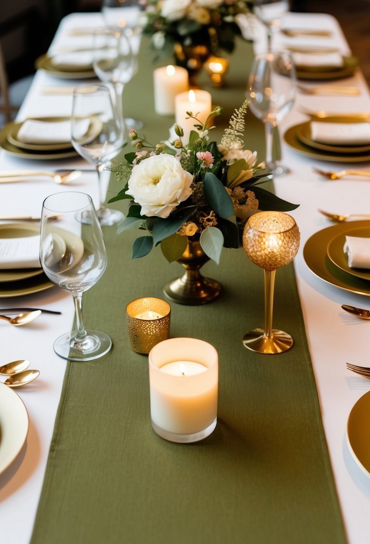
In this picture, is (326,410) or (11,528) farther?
(326,410)

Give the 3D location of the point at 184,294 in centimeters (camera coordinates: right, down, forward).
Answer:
(0, 4, 114)

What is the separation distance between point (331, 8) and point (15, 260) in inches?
274

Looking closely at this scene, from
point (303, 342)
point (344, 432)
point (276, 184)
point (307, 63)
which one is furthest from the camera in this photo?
point (307, 63)

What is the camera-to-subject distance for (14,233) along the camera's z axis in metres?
1.28

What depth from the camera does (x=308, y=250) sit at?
4.03ft

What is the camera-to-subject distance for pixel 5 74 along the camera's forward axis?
9.30 feet

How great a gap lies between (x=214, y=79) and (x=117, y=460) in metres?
1.68

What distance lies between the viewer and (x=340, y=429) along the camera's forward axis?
2.78ft

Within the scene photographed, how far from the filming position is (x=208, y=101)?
5.13 ft

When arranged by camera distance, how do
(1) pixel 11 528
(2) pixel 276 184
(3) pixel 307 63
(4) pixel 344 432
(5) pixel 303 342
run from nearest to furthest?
(1) pixel 11 528, (4) pixel 344 432, (5) pixel 303 342, (2) pixel 276 184, (3) pixel 307 63

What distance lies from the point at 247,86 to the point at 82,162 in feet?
2.57

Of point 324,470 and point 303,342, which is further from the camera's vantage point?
point 303,342

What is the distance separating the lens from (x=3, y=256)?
3.79 ft

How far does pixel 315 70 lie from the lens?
223 centimetres

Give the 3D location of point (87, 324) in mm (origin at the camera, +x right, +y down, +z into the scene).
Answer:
(-167, 90, 1070)

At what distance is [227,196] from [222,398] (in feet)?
0.97

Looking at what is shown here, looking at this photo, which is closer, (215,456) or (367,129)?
(215,456)

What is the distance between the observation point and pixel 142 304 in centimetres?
101

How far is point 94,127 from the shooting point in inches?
53.6

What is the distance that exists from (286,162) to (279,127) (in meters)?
0.27

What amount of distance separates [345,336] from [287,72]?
838 millimetres

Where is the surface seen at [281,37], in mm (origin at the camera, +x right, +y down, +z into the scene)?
(406, -981, 2646)
